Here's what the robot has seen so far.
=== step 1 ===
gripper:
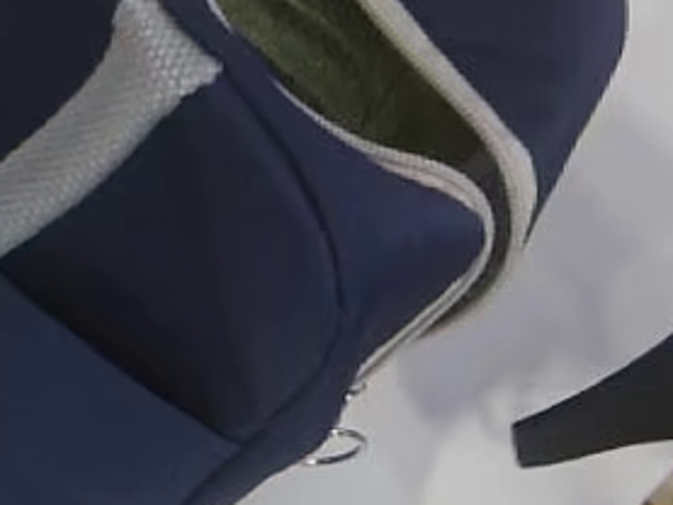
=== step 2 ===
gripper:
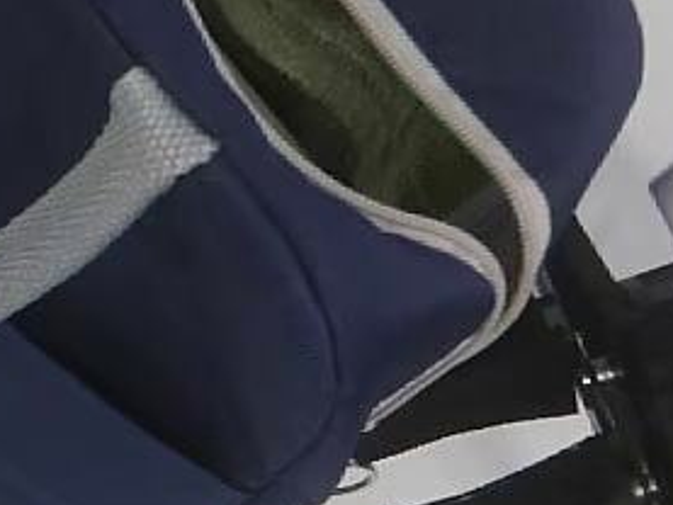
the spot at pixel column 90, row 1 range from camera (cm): 19
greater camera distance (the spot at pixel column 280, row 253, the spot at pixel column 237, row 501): spot at pixel column 237, row 501
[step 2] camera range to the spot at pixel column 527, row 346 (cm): 30
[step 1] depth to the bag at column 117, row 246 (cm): 23
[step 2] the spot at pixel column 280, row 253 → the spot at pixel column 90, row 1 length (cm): 5
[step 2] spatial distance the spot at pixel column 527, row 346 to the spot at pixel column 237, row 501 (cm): 9
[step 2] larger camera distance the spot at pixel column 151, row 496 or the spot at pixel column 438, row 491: spot at pixel column 438, row 491
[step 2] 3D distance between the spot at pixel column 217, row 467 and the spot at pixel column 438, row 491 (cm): 21
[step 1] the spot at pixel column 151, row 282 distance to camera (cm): 23
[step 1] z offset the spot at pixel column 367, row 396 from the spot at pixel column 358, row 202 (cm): 24
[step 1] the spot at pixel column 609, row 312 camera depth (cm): 51
